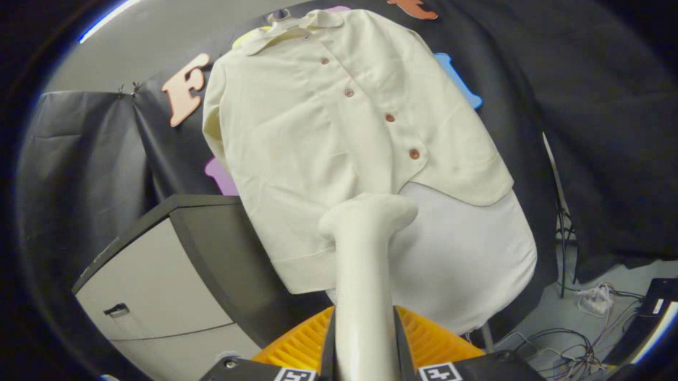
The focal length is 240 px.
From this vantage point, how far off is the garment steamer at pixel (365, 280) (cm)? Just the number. 12.7
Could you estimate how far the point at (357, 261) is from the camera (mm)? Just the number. 139
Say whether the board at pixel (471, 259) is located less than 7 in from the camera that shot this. no
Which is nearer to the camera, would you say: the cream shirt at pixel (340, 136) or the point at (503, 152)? cream shirt at pixel (340, 136)
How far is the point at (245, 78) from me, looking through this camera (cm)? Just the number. 37.8
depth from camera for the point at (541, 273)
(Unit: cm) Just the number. 70.3
